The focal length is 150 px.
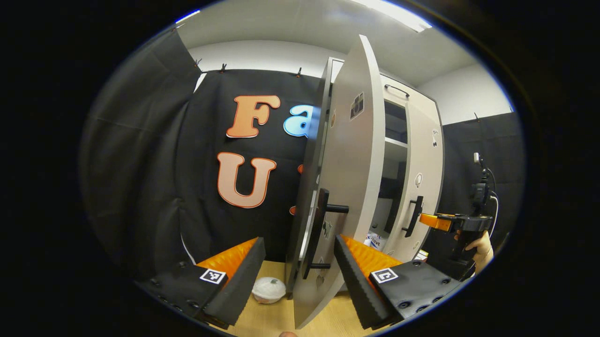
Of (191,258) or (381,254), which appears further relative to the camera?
(191,258)

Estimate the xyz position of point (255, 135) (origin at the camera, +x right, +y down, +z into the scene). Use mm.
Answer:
(-232, -207, 746)

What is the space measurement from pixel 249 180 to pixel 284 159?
0.726 ft

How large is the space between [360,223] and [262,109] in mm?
805

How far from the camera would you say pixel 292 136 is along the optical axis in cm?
75.7

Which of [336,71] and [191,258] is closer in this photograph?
[336,71]

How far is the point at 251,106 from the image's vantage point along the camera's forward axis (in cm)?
74.2

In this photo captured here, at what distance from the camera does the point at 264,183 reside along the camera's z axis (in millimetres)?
744

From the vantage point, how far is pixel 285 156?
761 mm

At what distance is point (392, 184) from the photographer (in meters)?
0.710

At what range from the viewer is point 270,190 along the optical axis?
0.763 metres

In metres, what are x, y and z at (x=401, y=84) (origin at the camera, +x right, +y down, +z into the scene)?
(0.419, -0.397, 0.410)

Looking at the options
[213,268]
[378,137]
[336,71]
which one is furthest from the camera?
[336,71]

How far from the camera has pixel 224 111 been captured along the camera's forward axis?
0.734m

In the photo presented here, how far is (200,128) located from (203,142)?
102 millimetres

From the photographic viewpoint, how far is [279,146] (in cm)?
75.5

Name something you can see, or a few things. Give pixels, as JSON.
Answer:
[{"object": "pale wooden floor", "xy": [328, 323]}, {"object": "black cloth wall", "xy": [141, 154]}]

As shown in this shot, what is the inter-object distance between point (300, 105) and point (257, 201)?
64.7 cm
